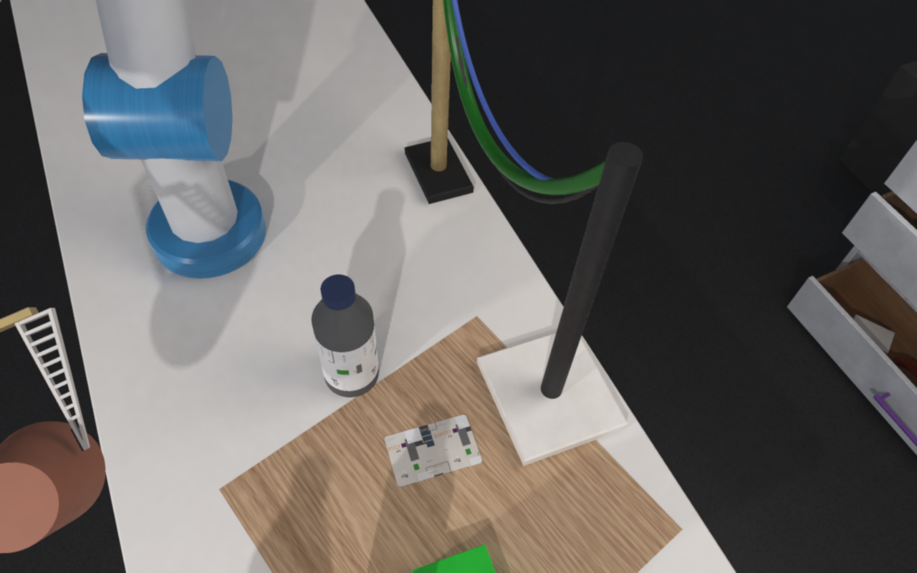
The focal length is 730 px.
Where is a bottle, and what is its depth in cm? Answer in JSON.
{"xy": [345, 338], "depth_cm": 65.9}
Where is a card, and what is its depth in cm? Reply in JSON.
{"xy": [432, 450], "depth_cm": 72.0}
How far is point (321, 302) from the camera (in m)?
0.66
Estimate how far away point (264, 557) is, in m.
0.66
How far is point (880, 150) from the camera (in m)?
1.93
